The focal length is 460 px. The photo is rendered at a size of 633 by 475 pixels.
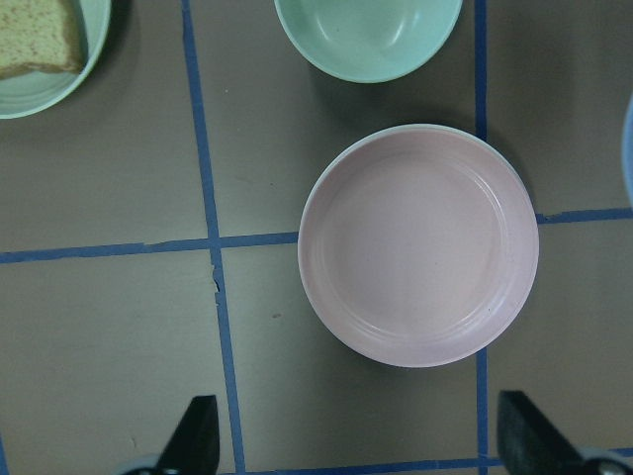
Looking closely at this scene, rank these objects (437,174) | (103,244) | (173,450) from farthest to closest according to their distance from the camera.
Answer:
(103,244) > (437,174) > (173,450)

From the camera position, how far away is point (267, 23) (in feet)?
1.245

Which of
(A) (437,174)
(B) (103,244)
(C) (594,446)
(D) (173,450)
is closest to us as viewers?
(D) (173,450)

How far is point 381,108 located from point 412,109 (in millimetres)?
27

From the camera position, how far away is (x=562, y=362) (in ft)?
1.439

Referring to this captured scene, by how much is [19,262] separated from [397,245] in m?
0.345

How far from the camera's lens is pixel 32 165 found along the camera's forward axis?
15.98 inches

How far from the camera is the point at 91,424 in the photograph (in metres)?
0.454

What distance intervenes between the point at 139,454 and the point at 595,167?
1.662ft

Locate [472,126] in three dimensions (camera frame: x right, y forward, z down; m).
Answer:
(0.126, 0.395, -0.094)

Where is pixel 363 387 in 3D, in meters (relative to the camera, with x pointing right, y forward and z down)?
(0.037, 0.445, 0.145)

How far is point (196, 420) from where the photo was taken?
0.398ft

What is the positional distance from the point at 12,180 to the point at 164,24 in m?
0.194

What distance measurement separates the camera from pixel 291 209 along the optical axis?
0.414 m

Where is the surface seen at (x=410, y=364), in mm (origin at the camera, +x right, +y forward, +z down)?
(75, 402, 111)

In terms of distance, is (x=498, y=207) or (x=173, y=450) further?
(x=498, y=207)

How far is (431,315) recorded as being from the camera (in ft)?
1.373

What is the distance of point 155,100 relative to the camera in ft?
1.291

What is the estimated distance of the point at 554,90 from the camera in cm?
38.8

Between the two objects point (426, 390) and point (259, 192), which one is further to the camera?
point (426, 390)

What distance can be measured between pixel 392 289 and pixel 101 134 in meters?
0.289

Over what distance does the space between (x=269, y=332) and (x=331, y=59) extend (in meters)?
0.246
